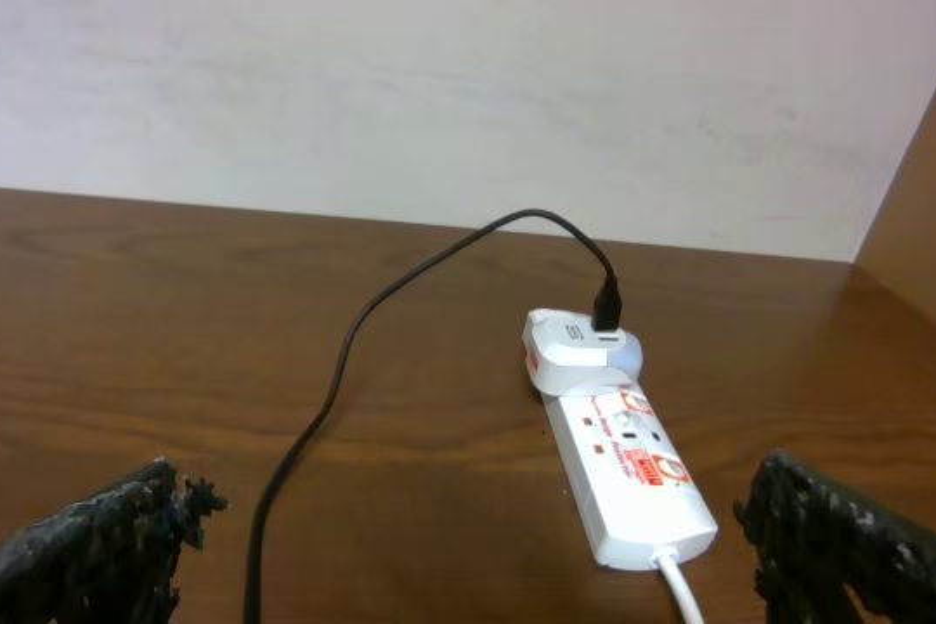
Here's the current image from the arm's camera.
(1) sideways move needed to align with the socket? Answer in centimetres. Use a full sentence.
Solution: The arm's lateral step to align the jaws with the socket is 9.5 centimeters to the right.
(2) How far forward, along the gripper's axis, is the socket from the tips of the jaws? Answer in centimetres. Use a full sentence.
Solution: The along-axis distance from the fingertips to the socket works out to 16.9 centimeters.
